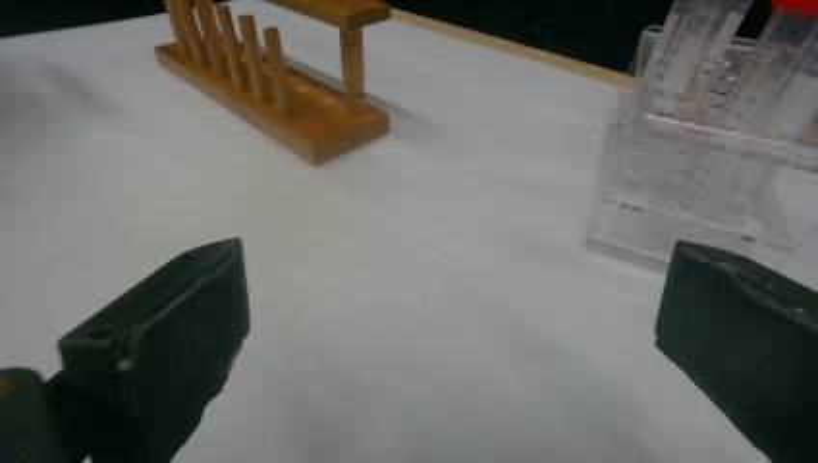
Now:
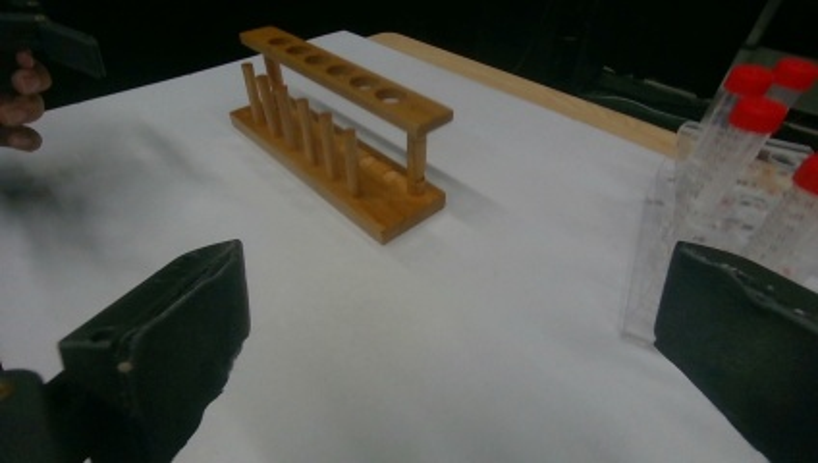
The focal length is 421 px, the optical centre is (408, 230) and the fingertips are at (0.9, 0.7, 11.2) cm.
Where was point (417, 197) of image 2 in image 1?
[357, 117]
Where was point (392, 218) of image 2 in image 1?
[326, 135]
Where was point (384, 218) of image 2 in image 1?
[317, 136]
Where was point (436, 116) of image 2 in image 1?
[370, 8]
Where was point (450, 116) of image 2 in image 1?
[387, 14]
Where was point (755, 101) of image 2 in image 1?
out of view
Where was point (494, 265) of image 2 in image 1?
[443, 183]
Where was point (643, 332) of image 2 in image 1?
[608, 239]
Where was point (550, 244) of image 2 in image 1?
[505, 163]
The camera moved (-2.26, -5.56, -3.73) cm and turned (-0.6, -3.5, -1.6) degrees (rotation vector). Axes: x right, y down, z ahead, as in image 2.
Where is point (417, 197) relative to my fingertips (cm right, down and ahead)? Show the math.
Same point in image 1: (357, 117)
Lens distortion: small
With the camera's turn undone = (357, 117) rotated by (0.6, 3.5, 1.6) degrees = (386, 112)
Shift in y = 112 − 197 = -85 px
Pixels from centre = 112 − 230 = -118 px
Depth = (focal length × move down − pixels from centre × move ahead) / shift = (421 × (-5.56) − (-118) × (-3.73)) / (-85) = (-2340.76 − 440.14) / (-85) = -2780.9 / (-85) = 32.7 cm
Right of the camera = (x − centre x) × depth / focal length = (417 − 408) × 32.7 / 421 = 0.7 cm
Down from the camera = (y − centre y) × depth / focal length = (197 − 230) × 32.7 / 421 = -2.6 cm
From the fingertips = (right, down, depth) − fingertips = (0.7, -2.6, 32.7) − (0.9, 0.7, 11.2) = (-0.2, -3.3, 21.5) cm
Would the fingertips close on that exact spot? no
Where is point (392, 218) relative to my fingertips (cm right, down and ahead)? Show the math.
Same point in image 1: (326, 135)
Lens distortion: small
With the camera's turn undone = (326, 135) rotated by (0.6, 3.5, 1.6) degrees = (355, 129)
Shift in y = 129 − 218 = -89 px
Pixels from centre = 129 − 230 = -101 px
Depth = (focal length × move down − pixels from centre × move ahead) / shift = (421 × (-5.56) − (-101) × (-3.73)) / (-89) = (-2340.76 − 376.73) / (-89) = -2717.49 / (-89) = 30.5 cm
Right of the camera = (x − centre x) × depth / focal length = (392 − 408) × 30.5 / 421 = -1.2 cm
Down from the camera = (y − centre y) × depth / focal length = (218 − 230) × 30.5 / 421 = -0.9 cm
From the fingertips = (right, down, depth) − fingertips = (-1.2, -0.9, 30.5) − (0.9, 0.7, 11.2) = (-2.1, -1.6, 19.3) cm
Would the fingertips close on that exact spot? no
